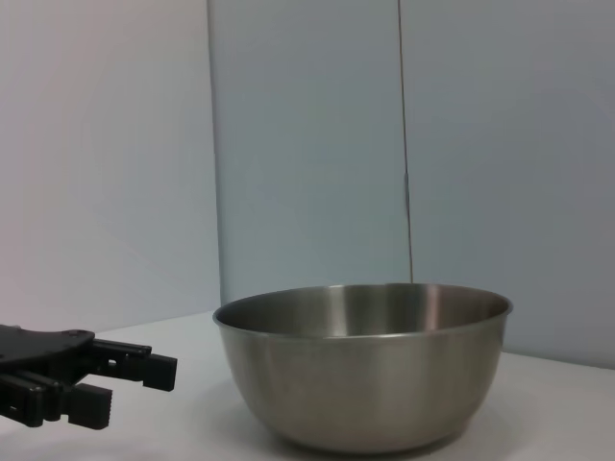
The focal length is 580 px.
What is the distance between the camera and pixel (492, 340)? 37.7 cm, roughly.
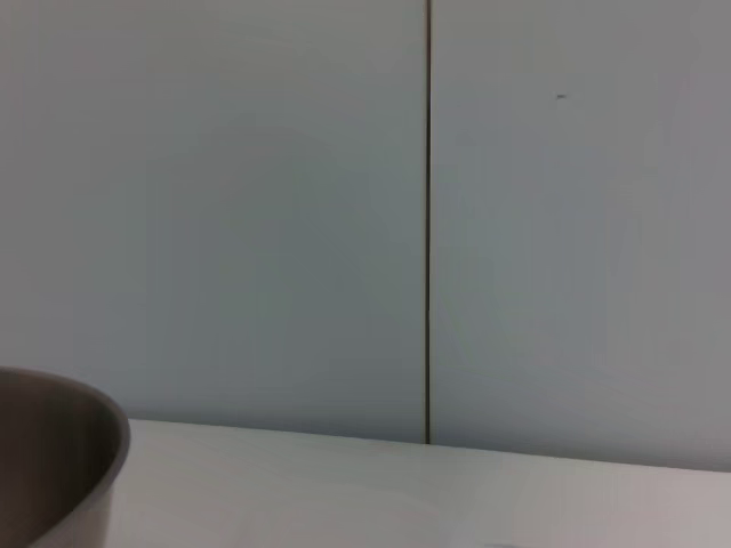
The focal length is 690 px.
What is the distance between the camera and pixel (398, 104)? 40.9 cm, roughly.
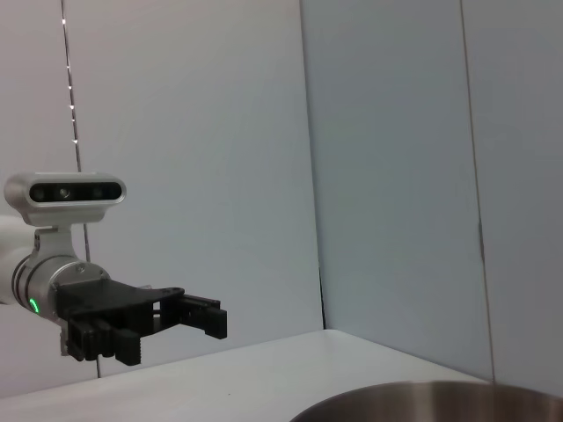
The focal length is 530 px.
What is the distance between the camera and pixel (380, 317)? 86.8 cm, roughly.
